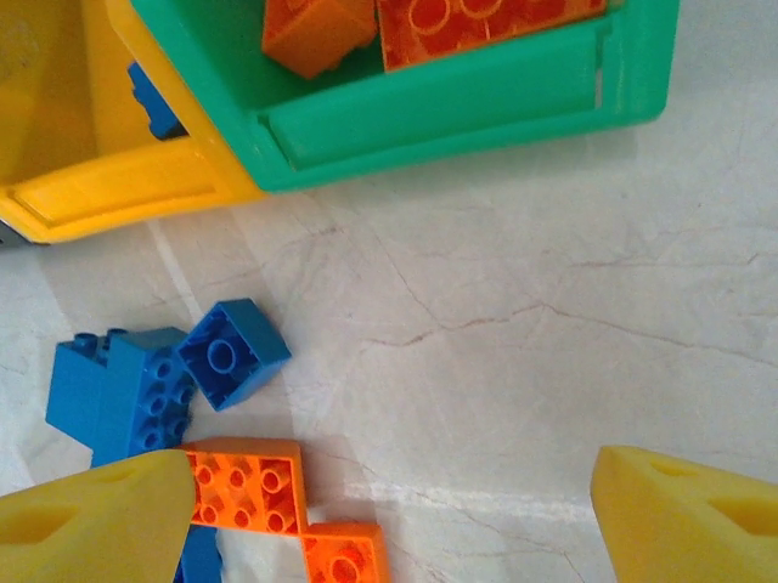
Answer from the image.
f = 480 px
Compared with panning left, does panning the camera right carry more or less chance of the orange two-by-four brick @ 247,479 blocking the middle of the view?
less

If you counted objects on each side of the photo's vertical midline, which side's count, left or right, would include the orange two-by-four brick @ 247,479?
left

In standard image coordinates, where y grows downward, which of the orange two-by-four brick @ 247,479 or the orange lego @ 309,35 has the larger y value?
the orange two-by-four brick

Which direction, left or right, would a camera pan that heads toward the blue lego @ 234,351?
left

